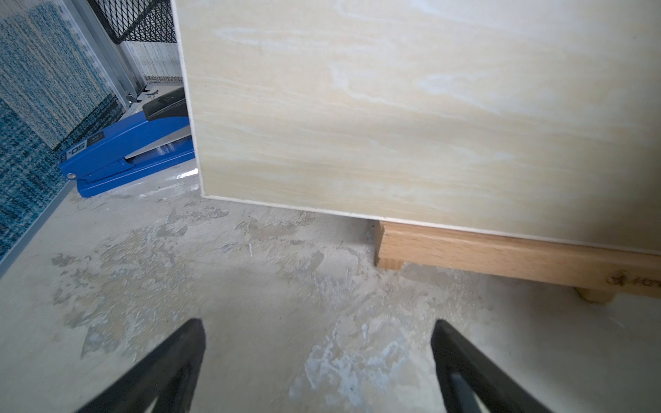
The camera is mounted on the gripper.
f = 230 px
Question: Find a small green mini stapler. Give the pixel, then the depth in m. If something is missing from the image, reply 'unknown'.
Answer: unknown

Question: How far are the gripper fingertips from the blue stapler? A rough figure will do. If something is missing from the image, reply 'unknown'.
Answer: Roughly 0.25 m.

